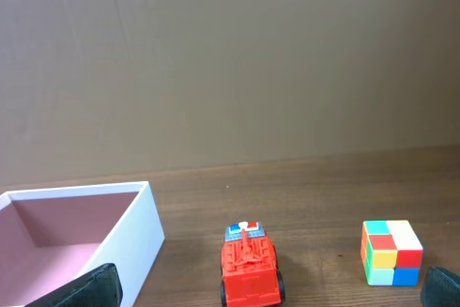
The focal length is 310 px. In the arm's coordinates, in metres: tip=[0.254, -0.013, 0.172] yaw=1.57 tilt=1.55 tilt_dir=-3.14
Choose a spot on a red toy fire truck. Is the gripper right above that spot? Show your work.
Red toy fire truck: pixel (253, 287)
Going straight down, the gripper lands: below the picture
Gap right in the picture ≈ -0.030 m
Gap up in the picture ≈ 0.129 m
Picture right, in the arm's axes = (cos(yaw), sin(yaw)) = (cos(1.57), sin(1.57)) = (0.001, 1.000)
Picture up, in the arm's axes = (-sin(yaw), cos(yaw)) = (-1.000, 0.001)
Move = gap right × picture right + gap up × picture up = -0.030 × (0.001, 1.000) + 0.129 × (-1.000, 0.001) = (-0.129, -0.030) m
Target = tip + move = (0.254, -0.013) + (-0.129, -0.030) = (0.125, -0.043) m
Distance to move = √((-0.129)² + (-0.030)²) = 0.132 m
Lined up (within 0.02 m)? 0.132 ≥ 0.02, so no
